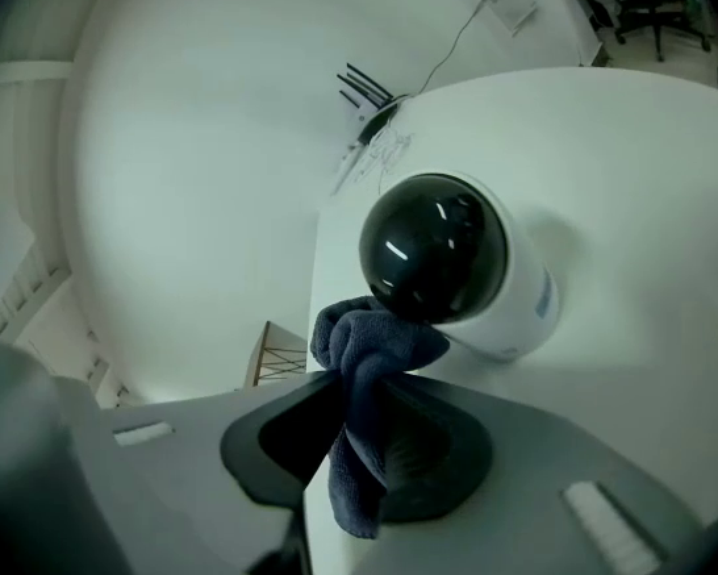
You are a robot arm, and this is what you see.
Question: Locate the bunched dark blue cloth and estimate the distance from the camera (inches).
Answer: <371, 340>, 3.2 inches

